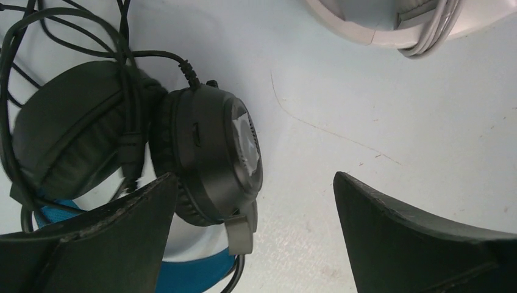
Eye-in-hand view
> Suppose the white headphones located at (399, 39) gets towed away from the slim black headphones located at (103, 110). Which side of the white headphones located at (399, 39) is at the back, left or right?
left
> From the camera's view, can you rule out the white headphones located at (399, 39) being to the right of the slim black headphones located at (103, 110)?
no
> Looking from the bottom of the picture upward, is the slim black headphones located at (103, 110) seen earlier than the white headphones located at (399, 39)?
yes
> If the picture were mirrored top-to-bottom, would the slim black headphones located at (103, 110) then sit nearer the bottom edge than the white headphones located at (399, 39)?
no
